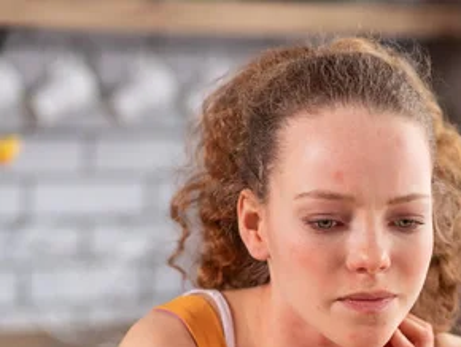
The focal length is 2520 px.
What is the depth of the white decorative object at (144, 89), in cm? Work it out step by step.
Edges: (112, 92), (177, 92)
Physical size ≈ 8.9 cm
Size in the image = 177 - 112 = 65 px
Depth = focal length * physical size / size in the image = 2520 * 8.9 / 65 = 345.0 cm
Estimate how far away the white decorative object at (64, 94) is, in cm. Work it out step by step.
Edges: (58, 56), (58, 121)
Physical size ≈ 8.6 cm
Size in the image = 121 - 56 = 65 px
Depth = focal length * physical size / size in the image = 2520 * 8.6 / 65 = 333.4 cm
